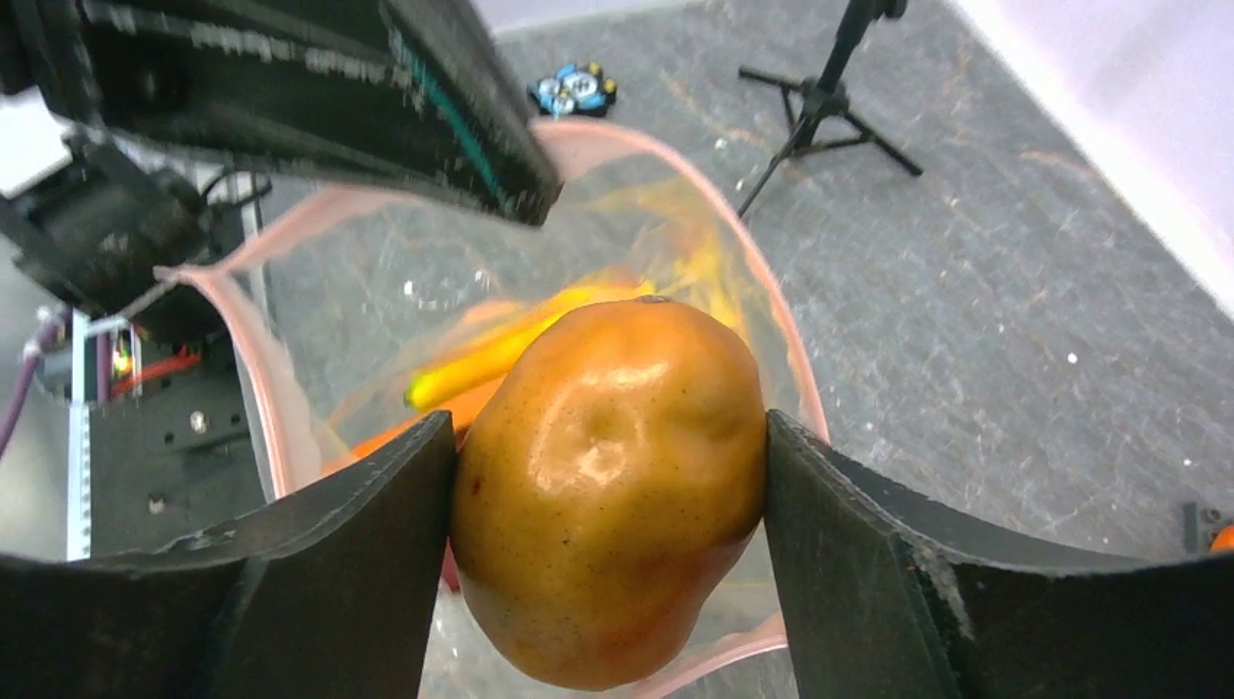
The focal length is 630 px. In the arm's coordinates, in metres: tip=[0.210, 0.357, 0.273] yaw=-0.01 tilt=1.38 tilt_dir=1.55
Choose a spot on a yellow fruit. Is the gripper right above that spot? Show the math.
Yellow fruit: at (610, 484)
Where the gripper would land: (607, 422)
Gap right in the picture ≈ -0.001 m
Gap up in the picture ≈ -0.024 m
Picture right, in the arm's axes = (cos(yaw), sin(yaw)) = (cos(-0.01), sin(-0.01)) = (1.000, -0.010)
Picture up, in the arm's axes = (-sin(yaw), cos(yaw)) = (0.010, 1.000)
Move = gap right · picture right + gap up · picture up = -0.001 · (1.000, -0.010) + (-0.024) · (0.010, 1.000) = (-0.001, -0.024) m
New position = tip + move = (0.210, 0.357) + (-0.001, -0.024) = (0.209, 0.333) m
Distance to move = √((-0.001)² + (-0.024)²) = 0.024 m
Lined up (within 0.02 m)? 0.024 ≥ 0.02, so no
